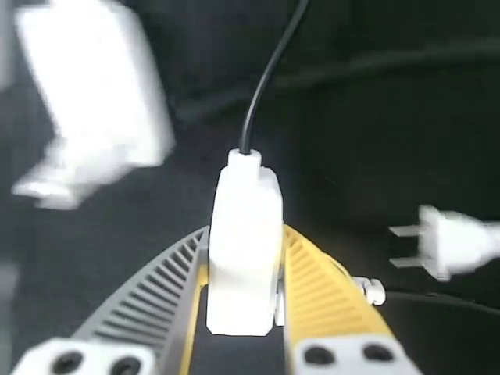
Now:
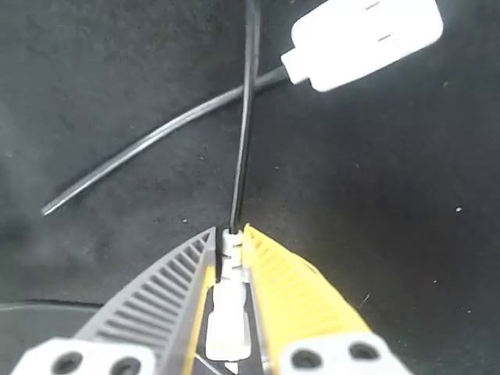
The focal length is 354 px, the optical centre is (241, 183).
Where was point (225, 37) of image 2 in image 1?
out of view
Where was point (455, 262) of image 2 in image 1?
out of view
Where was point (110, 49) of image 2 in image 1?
out of view
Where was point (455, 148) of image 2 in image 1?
out of view
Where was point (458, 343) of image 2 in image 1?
out of view
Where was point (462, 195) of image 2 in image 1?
out of view
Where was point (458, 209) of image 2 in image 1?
out of view
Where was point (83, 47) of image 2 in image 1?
out of view
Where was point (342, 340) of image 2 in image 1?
on the gripper
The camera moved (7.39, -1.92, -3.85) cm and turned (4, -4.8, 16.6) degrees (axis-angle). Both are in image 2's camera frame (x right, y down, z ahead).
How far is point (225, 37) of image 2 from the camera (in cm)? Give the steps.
In image 1: out of view, so can't triangulate
Depth by eye ~ 15.1 cm
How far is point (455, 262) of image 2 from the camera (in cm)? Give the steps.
In image 1: out of view, so can't triangulate
Depth by eye ~ 16.8 cm
